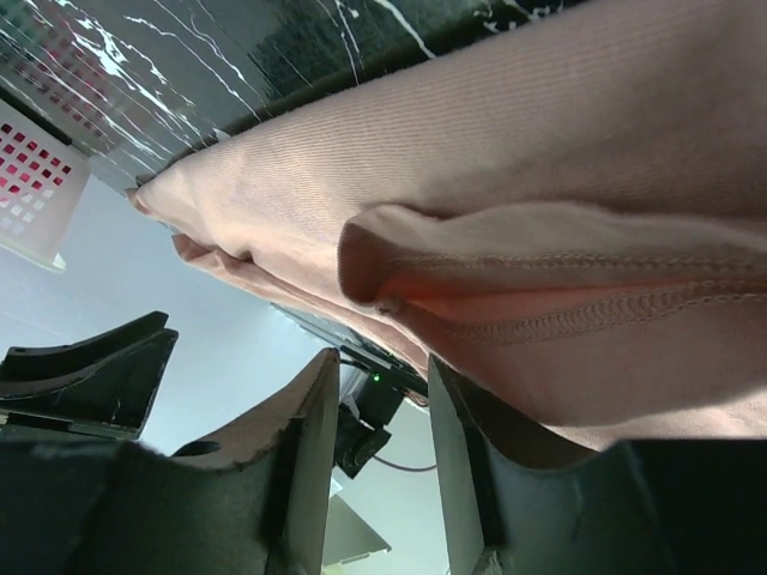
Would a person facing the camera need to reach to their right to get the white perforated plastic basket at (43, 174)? yes
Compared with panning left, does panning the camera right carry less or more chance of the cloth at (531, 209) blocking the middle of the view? more
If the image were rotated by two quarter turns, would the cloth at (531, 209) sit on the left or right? left
